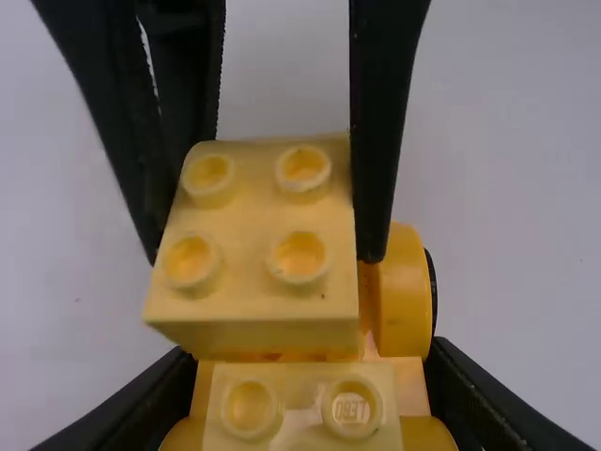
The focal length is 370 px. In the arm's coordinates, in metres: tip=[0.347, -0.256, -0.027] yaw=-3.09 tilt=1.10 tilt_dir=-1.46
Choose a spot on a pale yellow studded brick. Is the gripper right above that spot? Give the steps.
Pale yellow studded brick: pixel (300, 407)
Spot straight below the gripper: (310, 362)
Offset right in the image ≈ 0.001 m
Offset up in the image ≈ -0.016 m
Image right, in the arm's axes = (cos(yaw), sin(yaw)) = (cos(-3.09), sin(-3.09)) = (-0.999, -0.052)
Image up, in the arm's axes = (-sin(yaw), cos(yaw)) = (0.052, -0.999)
Move = offset right × image right + offset up × image up = 0.001 × (-0.999, -0.052) + (-0.016) × (0.052, -0.999) = (-0.002, 0.016) m
Goal = tip + move = (0.347, -0.256) + (-0.002, 0.016) = (0.345, -0.240) m
Length of the move = √((-0.002)² + 0.016²) = 0.016 m
Lined up (within 0.02 m)? 0.016 < 0.02, so yes
